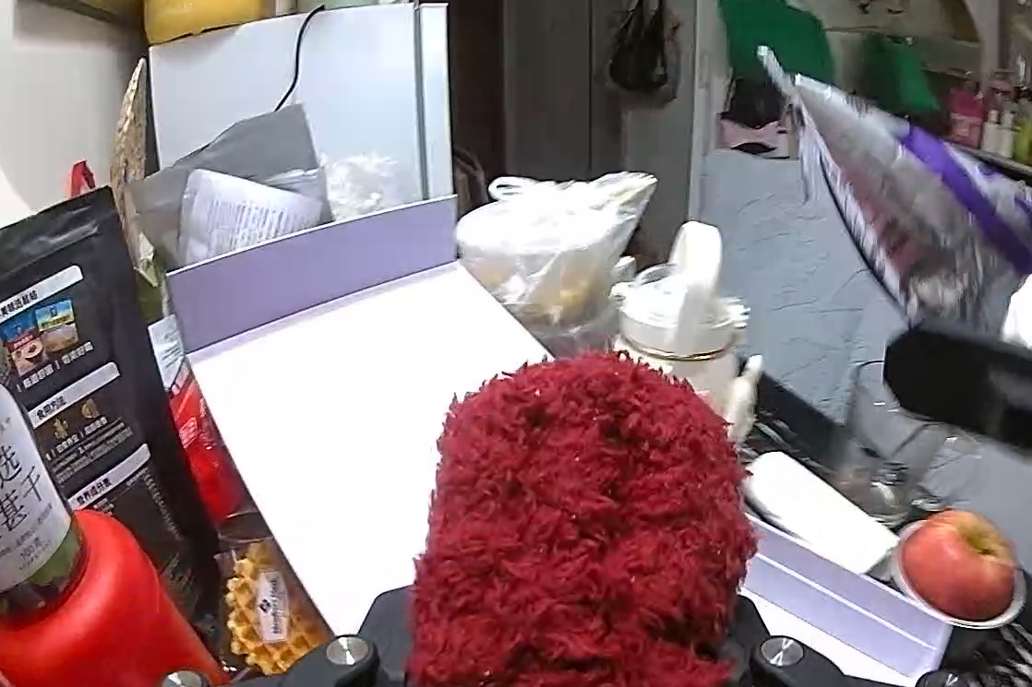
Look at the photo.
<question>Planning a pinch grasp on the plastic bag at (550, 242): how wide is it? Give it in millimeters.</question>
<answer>139 mm</answer>
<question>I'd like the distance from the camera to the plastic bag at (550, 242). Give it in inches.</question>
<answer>17 in</answer>
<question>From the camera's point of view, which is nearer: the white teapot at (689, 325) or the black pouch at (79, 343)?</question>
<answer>the black pouch</answer>
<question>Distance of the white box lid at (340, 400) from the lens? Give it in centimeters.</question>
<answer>32 cm</answer>
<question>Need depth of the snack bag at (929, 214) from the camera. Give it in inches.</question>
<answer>3 in</answer>
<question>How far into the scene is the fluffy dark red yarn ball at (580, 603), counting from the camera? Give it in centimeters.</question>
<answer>7 cm</answer>
